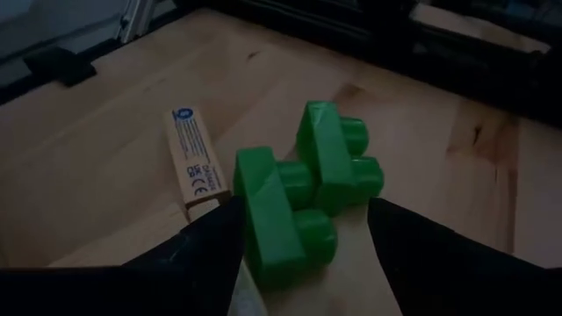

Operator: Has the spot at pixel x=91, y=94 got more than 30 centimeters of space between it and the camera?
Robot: Nope.
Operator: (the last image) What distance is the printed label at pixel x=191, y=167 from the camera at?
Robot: 16.4 centimeters.
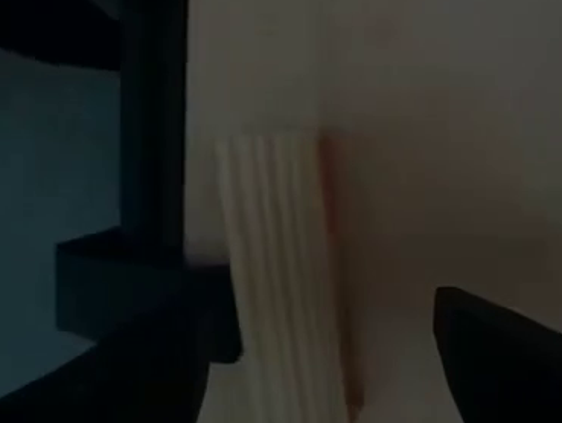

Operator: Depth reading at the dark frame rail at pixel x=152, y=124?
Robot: 14.2 centimeters.
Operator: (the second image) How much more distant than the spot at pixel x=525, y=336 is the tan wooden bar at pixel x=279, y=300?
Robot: 5.1 centimeters.
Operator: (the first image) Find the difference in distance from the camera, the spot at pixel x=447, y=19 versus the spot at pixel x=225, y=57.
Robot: 8.1 centimeters.
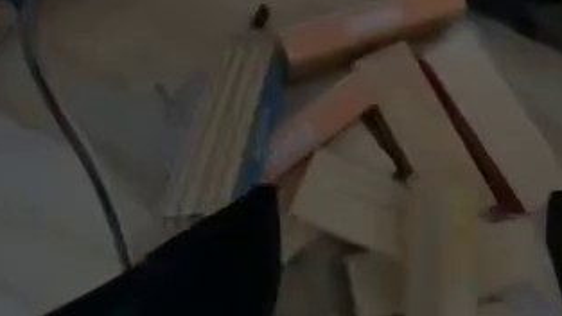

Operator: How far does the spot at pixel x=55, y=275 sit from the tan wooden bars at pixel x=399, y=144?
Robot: 14.0 centimeters.
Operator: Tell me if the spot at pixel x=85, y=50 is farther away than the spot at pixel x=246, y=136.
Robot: Yep.
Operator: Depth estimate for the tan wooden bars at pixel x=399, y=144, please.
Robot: 22.4 centimeters.
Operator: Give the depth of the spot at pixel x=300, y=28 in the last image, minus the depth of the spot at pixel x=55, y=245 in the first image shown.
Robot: 8.6 centimeters.
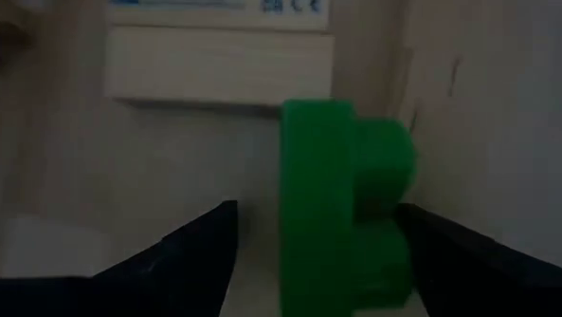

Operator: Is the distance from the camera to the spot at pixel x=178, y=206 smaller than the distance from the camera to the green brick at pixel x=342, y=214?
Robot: Nope.
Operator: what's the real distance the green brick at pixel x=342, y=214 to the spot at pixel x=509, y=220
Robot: 7.8 centimeters.
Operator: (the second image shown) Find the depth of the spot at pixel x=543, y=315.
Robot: 11.9 centimeters.
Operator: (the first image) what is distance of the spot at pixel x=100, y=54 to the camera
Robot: 25.1 centimeters.
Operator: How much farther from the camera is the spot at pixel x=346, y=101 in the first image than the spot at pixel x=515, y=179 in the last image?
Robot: 11.7 centimeters.
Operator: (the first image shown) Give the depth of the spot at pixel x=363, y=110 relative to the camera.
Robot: 22.3 centimeters.
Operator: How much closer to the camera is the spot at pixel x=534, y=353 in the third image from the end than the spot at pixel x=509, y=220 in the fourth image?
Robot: 4.0 centimeters.
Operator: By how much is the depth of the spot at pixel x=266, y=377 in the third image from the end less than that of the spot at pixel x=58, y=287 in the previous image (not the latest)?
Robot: 10.5 centimeters.
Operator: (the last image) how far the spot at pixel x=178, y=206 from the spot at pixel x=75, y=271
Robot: 5.1 centimeters.
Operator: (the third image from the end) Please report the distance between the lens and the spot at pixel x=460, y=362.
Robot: 9.3 centimeters.
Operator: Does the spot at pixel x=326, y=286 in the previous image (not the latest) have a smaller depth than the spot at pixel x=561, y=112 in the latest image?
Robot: Nope.
